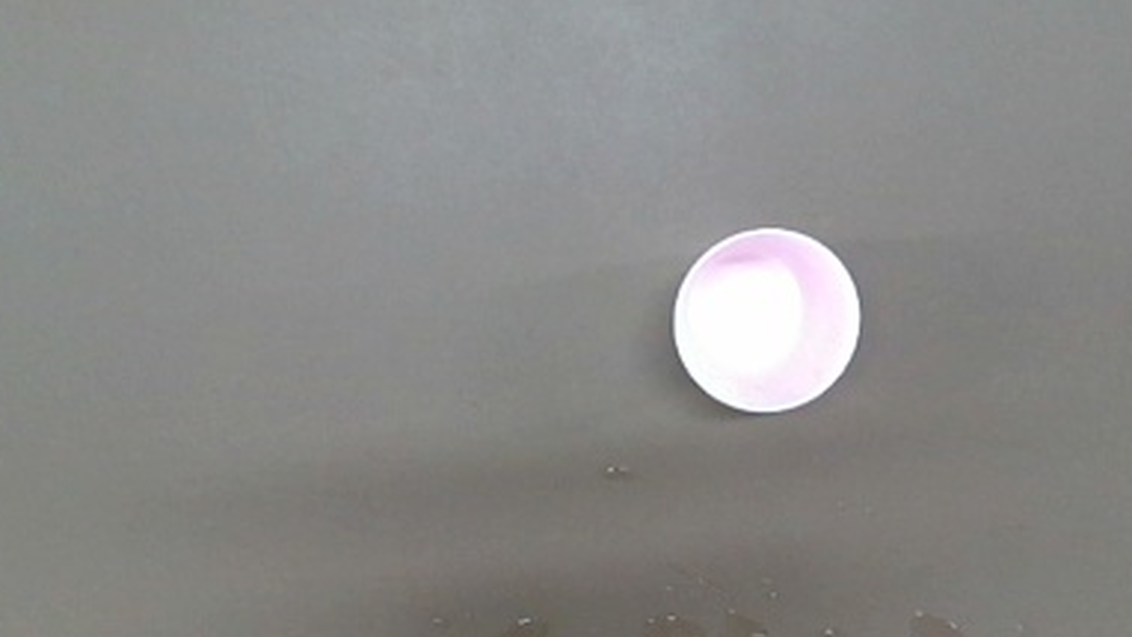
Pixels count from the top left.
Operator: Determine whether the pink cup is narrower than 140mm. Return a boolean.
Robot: True
